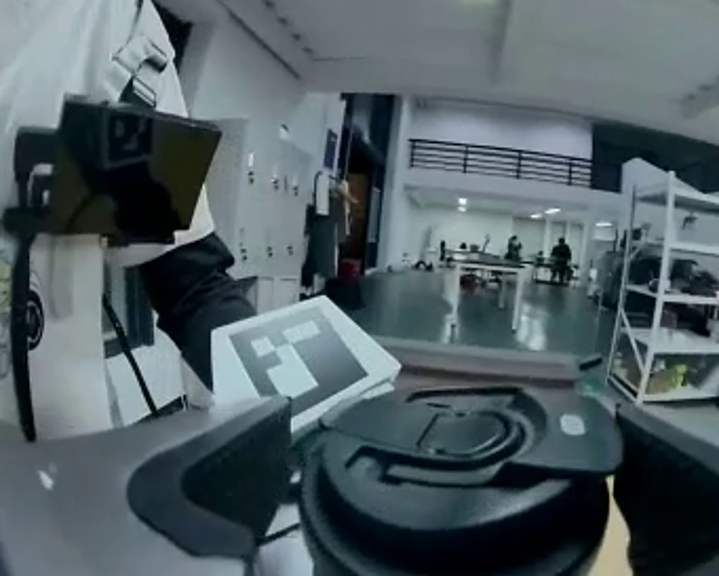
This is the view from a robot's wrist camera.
Q1. distance from camera to the spot at pixel 648,24? Round it. Say it as you would aloud.
A1. One hundred centimetres.

Q2. How much further from the lens than the spot at pixel 696,79 is the spot at pixel 652,108? Round it. Say it as you would aloud.
A2. Fifty-three centimetres.

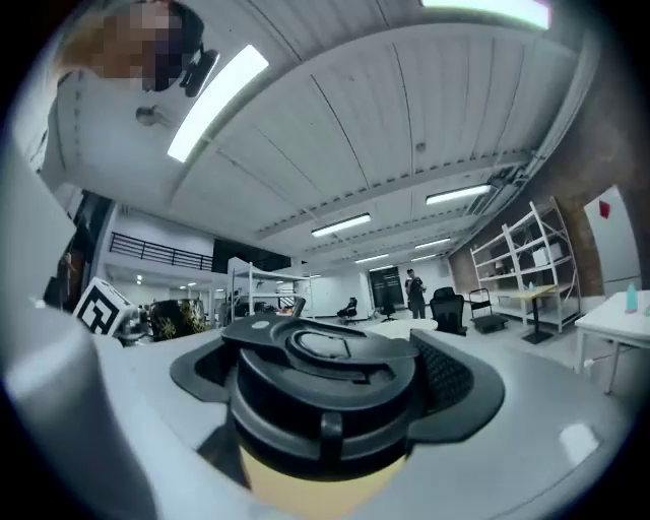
Q3. distance from camera to the spot at pixel 441,325? Round it. Say it as you would aloud.
A3. One hundred sixty-seven centimetres.

Q4. How much further from the lens than the spot at pixel 421,155 is the spot at pixel 460,202? Round it. Say it as you would aloud.
A4. One hundred six centimetres.

